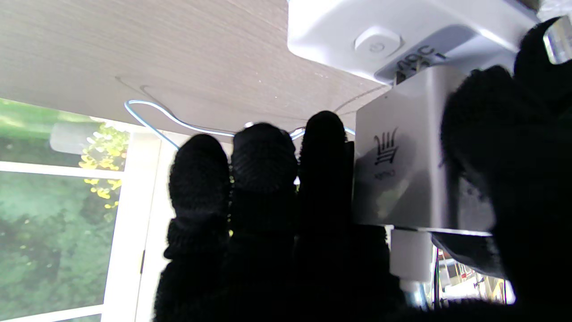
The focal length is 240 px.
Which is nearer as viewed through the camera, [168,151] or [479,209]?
[479,209]

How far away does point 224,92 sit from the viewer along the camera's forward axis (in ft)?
0.720

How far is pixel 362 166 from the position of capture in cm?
10.1

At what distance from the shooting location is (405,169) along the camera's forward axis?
8.3 cm

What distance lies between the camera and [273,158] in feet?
0.247

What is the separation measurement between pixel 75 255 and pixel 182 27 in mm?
432

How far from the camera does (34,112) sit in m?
0.327

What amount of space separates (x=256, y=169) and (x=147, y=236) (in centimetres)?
45.9

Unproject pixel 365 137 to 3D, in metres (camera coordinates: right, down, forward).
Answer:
(0.031, -0.009, 0.104)

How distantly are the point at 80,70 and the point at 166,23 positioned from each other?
12.1cm

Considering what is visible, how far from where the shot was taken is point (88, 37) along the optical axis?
152mm

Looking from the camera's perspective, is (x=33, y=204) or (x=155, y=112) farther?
(x=33, y=204)

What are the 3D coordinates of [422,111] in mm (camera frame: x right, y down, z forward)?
(43, -16, 81)

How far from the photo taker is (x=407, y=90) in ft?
0.288

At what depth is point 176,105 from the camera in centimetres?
26.3

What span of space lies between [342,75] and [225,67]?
8.6 cm

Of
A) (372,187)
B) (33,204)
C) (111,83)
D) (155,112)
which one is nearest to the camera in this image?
(372,187)

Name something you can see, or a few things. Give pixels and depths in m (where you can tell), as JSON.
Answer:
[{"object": "power strip", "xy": [384, 36]}, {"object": "white charger block", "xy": [401, 174], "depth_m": 0.084}]
